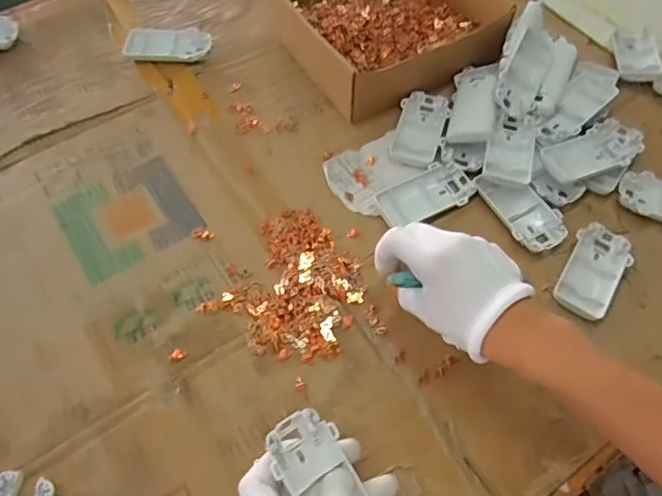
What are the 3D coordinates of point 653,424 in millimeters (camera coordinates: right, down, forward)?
(199, 109, 344)

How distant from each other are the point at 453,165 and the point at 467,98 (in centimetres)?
8.2

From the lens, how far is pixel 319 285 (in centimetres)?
48.4

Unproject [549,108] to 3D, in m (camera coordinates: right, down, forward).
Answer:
(0.222, -0.142, 0.569)

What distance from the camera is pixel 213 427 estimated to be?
0.42 meters

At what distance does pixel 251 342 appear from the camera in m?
0.46

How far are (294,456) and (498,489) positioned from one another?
0.16 m

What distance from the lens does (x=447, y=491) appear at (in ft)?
1.35

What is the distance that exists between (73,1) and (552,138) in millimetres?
577

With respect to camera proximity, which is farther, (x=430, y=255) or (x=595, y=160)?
(x=595, y=160)

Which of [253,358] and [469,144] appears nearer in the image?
[253,358]

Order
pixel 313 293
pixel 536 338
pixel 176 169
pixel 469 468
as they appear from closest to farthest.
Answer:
pixel 536 338 < pixel 469 468 < pixel 313 293 < pixel 176 169

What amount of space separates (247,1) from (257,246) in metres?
0.35

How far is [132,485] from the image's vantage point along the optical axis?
1.320ft

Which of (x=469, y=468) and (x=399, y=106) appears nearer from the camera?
(x=469, y=468)

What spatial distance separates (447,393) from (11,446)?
331 millimetres

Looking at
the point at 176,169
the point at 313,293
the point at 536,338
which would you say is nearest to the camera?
the point at 536,338

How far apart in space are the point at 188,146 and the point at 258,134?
7.1 centimetres

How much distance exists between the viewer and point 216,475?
0.41m

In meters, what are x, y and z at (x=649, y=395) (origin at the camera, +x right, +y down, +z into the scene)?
(0.199, 0.093, 0.349)

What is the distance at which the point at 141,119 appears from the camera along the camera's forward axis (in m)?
0.58

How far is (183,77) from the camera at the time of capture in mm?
611

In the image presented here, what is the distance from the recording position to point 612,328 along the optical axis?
1.571ft
